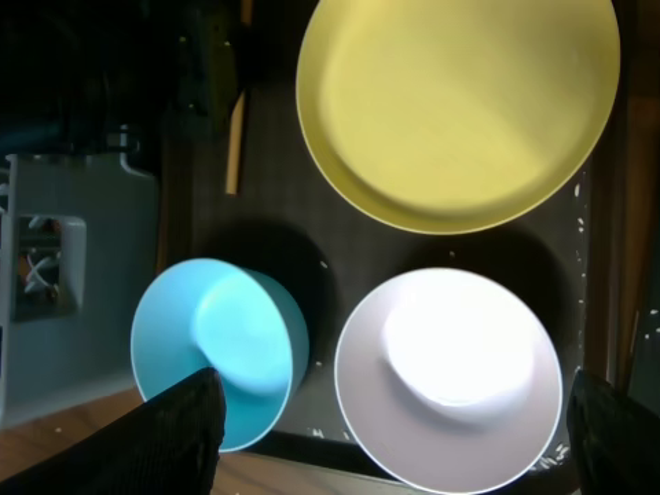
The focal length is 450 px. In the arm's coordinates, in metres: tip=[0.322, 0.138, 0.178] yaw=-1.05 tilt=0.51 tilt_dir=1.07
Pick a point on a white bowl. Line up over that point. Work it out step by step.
White bowl: at (457, 435)
Spot straight below the gripper: (476, 306)
Gap right in the image ≈ -0.012 m
Gap up in the image ≈ -0.076 m
Image right, in the arm's axes = (cos(yaw), sin(yaw)) = (cos(-1.05), sin(-1.05)) = (0.498, -0.867)
Image up, in the arm's axes = (-sin(yaw), cos(yaw)) = (0.867, 0.498)
Move = gap right · image right + gap up · image up = -0.012 · (0.498, -0.867) + (-0.076) · (0.867, 0.498) = (-0.072, -0.027) m
New position = tip + move = (0.322, 0.138) + (-0.072, -0.027) = (0.250, 0.111) m
Distance to move = √((-0.072)² + (-0.027)²) = 0.077 m
Already lined up (within 0.02 m)? 0.077 ≥ 0.02, so no
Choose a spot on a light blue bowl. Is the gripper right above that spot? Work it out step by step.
Light blue bowl: at (212, 303)
Spot straight below the gripper: (476, 306)
Gap right in the image ≈ -0.188 m
Gap up in the image ≈ -0.006 m
Image right, in the arm's axes = (cos(yaw), sin(yaw)) = (cos(-1.05), sin(-1.05)) = (0.498, -0.867)
Image up, in the arm's axes = (-sin(yaw), cos(yaw)) = (0.867, 0.498)
Move = gap right · image right + gap up · image up = -0.188 · (0.498, -0.867) + (-0.006) · (0.867, 0.498) = (-0.099, 0.160) m
New position = tip + move = (0.322, 0.138) + (-0.099, 0.160) = (0.223, 0.298) m
Distance to move = √((-0.099)² + 0.160²) = 0.188 m
Lined up (within 0.02 m)? 0.188 ≥ 0.02, so no
